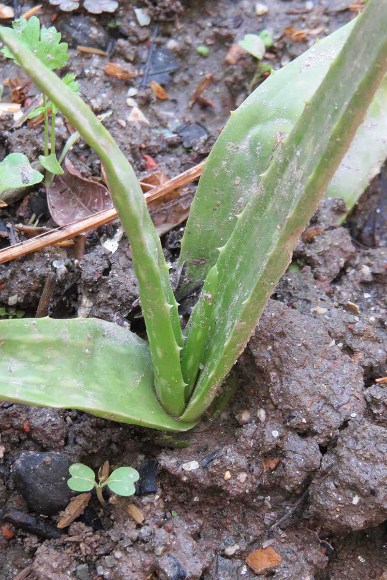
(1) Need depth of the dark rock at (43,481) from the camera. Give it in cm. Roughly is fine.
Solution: 24
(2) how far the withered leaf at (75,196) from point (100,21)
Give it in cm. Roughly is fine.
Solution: 9
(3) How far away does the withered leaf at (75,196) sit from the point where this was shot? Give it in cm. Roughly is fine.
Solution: 28
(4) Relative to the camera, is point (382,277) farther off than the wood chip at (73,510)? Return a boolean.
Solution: True
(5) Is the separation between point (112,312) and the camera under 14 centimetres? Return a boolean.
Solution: False
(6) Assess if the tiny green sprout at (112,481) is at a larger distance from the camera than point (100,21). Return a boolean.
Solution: False
